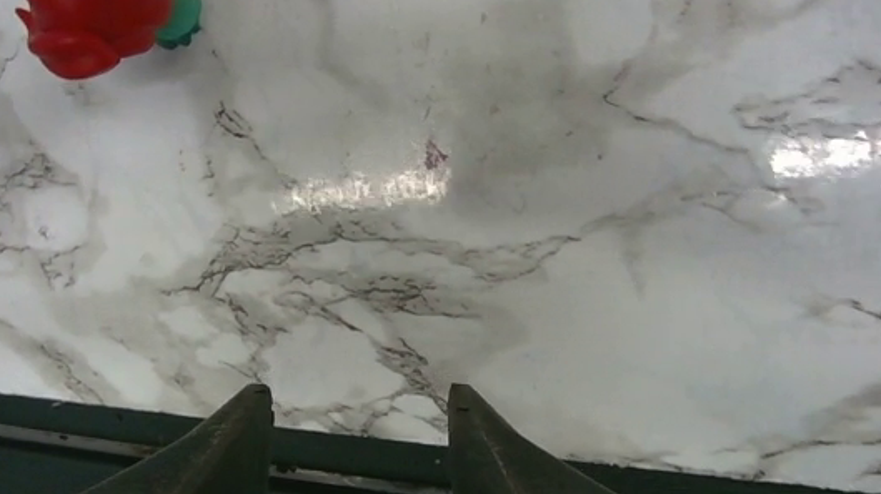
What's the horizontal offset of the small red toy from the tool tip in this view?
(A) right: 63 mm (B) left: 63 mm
(B) left: 63 mm
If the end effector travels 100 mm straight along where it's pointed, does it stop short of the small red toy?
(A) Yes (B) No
(B) No
